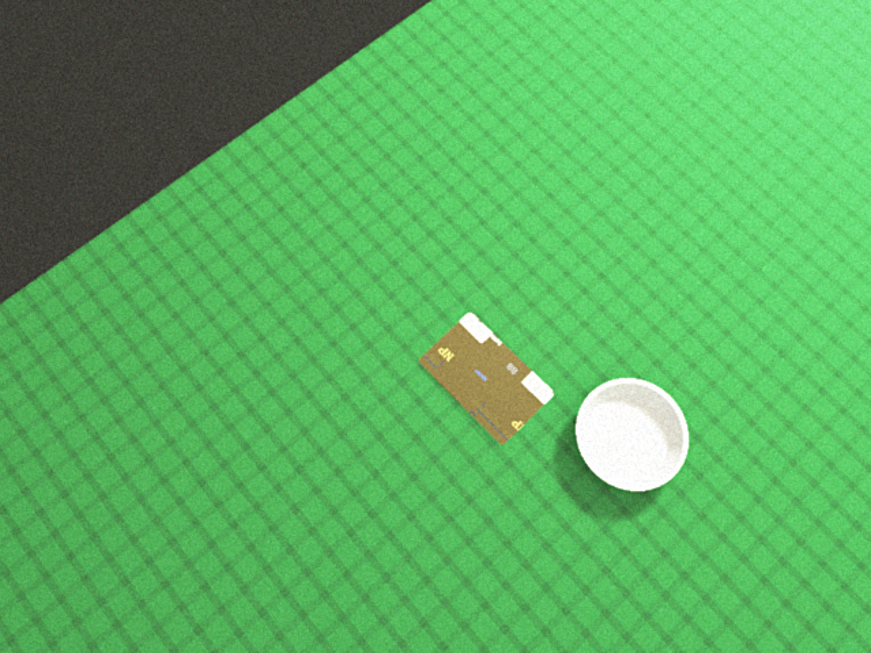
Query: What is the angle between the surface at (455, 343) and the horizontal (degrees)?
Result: 0 degrees
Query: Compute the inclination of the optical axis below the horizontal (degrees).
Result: 73 degrees
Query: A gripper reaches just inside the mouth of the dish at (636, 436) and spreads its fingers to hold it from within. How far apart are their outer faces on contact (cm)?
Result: 7 centimetres
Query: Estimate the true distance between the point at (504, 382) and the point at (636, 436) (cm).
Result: 10 centimetres
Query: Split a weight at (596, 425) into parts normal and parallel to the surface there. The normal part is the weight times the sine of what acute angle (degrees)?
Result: 90 degrees
